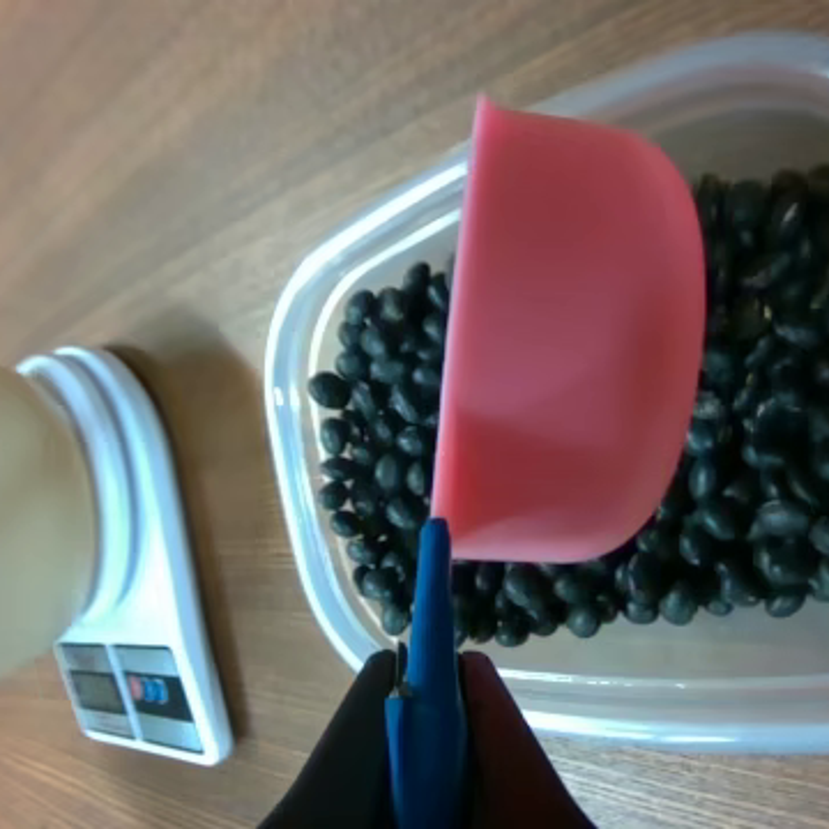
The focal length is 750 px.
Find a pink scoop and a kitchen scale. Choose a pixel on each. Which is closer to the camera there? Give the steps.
Pink scoop: pixel (581, 265), depth ≈ 11.2 cm
Kitchen scale: pixel (134, 659), depth ≈ 38.0 cm
Compare the depths: 11.2 < 38.0
Closer: pink scoop
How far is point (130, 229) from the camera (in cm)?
38.3
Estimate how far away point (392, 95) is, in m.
0.26
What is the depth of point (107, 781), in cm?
47.4
